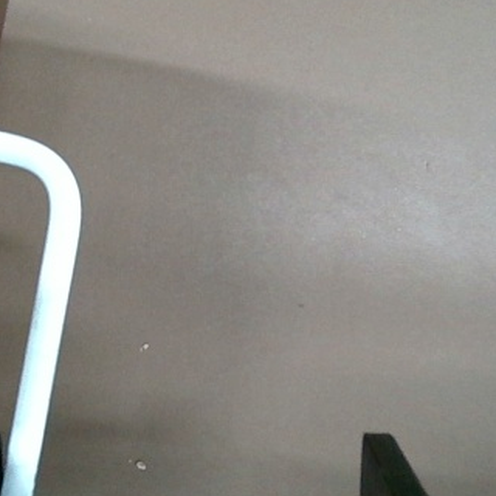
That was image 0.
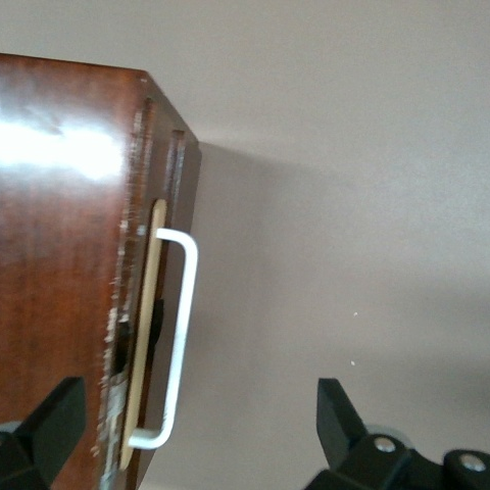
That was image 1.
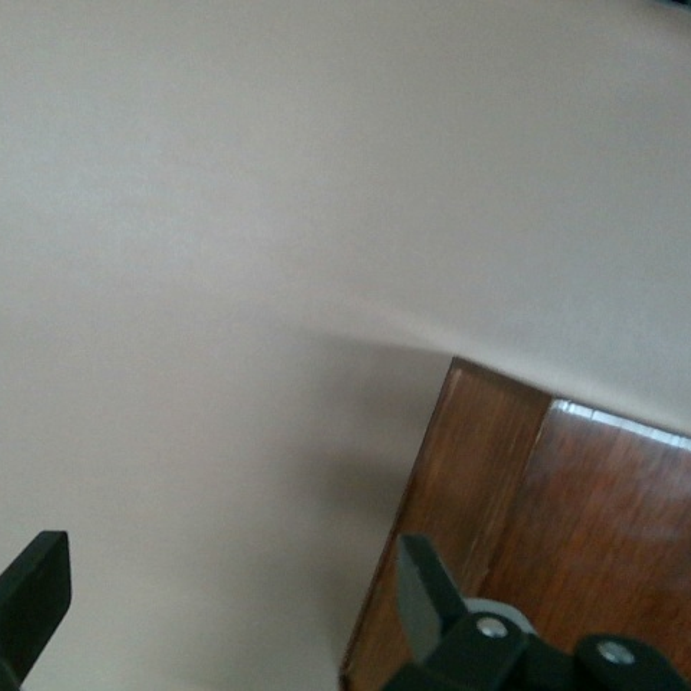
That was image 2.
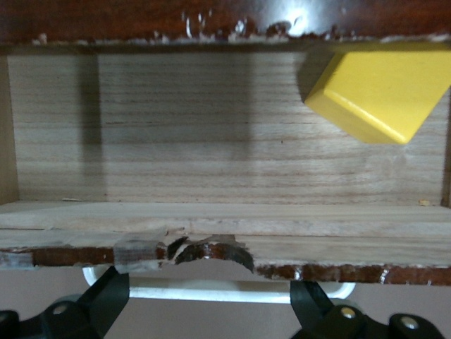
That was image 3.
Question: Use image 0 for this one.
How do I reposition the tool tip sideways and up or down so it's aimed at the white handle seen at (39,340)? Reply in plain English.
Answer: Lining up the fingers on the white handle seen at (39,340) means moving them 2.9 centimetres to the left and 4.3 centimetres up.

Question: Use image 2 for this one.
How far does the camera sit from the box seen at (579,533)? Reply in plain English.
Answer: The distance between the camera and the box seen at (579,533) comes out to 32.7 centimetres.

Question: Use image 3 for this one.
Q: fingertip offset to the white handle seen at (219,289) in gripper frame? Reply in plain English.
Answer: Reaching the white handle seen at (219,289) means the fingers travel 0.5 centimetres to the right, 1.5 centimetres down and 1.1 centimetres forward.

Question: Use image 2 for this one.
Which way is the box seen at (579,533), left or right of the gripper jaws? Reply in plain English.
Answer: With respect to the fingers, the box seen at (579,533) is located on the right.

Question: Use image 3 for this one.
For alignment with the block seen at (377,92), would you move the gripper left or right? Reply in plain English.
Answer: Horizontally, the block seen at (377,92) is offset from the gripper to the right.

